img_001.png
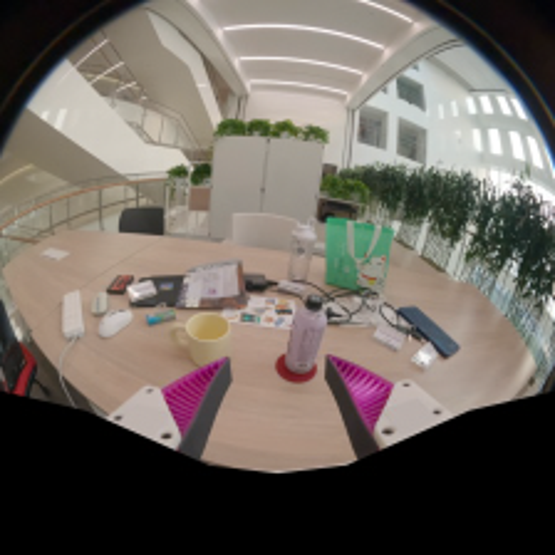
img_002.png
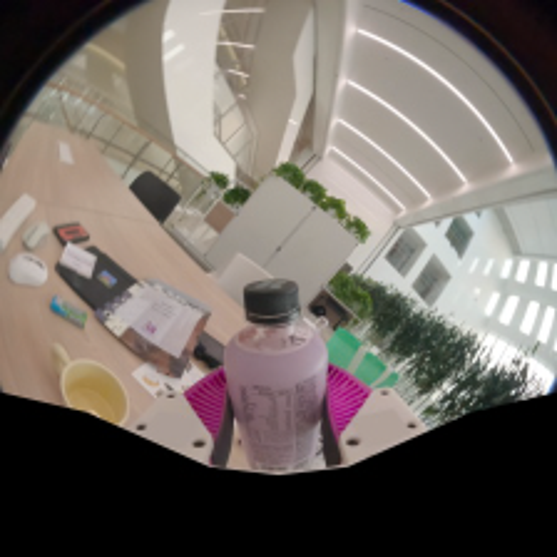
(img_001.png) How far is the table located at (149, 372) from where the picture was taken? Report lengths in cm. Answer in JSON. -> {"estimate_cm": 35.3}
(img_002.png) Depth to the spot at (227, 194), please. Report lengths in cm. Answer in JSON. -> {"estimate_cm": 304.3}
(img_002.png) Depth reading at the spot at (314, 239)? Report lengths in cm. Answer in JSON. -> {"estimate_cm": 280.8}
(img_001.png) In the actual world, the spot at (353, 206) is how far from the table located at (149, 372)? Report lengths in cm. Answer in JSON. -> {"estimate_cm": 330.2}
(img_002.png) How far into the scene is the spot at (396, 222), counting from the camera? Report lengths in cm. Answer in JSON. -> {"estimate_cm": 701.8}
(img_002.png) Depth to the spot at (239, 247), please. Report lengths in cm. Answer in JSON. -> {"estimate_cm": 289.8}
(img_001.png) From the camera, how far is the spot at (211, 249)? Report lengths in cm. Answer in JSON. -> {"estimate_cm": 106.9}
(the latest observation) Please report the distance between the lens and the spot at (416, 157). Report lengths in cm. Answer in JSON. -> {"estimate_cm": 444.3}
